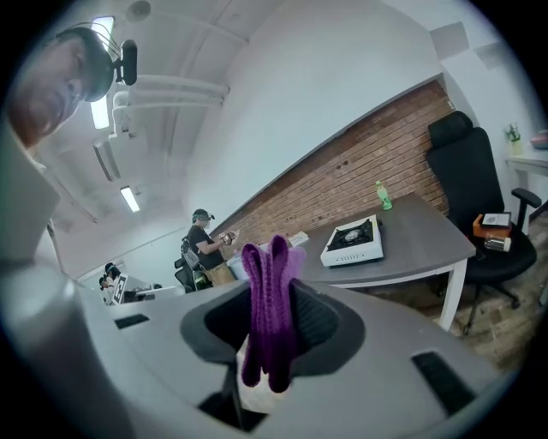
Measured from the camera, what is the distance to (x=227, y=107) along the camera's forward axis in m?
1.353

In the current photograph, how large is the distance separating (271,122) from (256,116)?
0.222 metres

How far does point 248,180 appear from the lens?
5.161 ft

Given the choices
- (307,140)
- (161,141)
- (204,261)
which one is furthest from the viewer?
(161,141)

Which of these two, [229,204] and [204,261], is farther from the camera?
[229,204]

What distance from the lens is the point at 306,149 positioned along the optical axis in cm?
100.6

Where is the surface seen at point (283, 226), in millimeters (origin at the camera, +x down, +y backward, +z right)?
(122, -1661, 147)

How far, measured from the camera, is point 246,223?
7.129 ft

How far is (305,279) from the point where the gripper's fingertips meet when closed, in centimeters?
57.6

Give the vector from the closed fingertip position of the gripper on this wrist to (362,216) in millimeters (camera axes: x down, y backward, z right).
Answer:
(-60, -811, 733)

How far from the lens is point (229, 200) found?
6.581 ft

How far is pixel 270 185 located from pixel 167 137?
6.928ft

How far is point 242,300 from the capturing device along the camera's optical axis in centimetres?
8.0

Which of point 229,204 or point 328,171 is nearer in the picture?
point 328,171

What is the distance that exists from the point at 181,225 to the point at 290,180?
423.3cm

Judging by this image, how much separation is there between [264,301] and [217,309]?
0.034 metres

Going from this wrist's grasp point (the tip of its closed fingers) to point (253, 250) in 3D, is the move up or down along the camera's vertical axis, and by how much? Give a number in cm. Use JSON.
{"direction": "up", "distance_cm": 2.7}

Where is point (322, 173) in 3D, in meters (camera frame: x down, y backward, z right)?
(-0.408, -1.126, 0.465)

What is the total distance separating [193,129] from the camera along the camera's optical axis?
1846 mm

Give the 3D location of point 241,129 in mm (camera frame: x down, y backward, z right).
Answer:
(-1058, -1350, -376)

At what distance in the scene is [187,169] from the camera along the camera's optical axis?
2.836m

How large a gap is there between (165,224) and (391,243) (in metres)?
5.152

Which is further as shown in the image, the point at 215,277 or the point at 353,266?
the point at 215,277

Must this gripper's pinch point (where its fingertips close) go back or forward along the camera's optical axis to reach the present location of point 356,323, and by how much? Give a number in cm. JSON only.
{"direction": "back", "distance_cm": 6.2}

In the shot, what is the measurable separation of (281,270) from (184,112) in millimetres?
2558

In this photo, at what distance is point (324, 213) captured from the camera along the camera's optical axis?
1.245m

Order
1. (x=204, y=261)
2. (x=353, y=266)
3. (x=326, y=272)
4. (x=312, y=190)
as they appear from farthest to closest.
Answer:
(x=204, y=261) > (x=312, y=190) > (x=326, y=272) > (x=353, y=266)
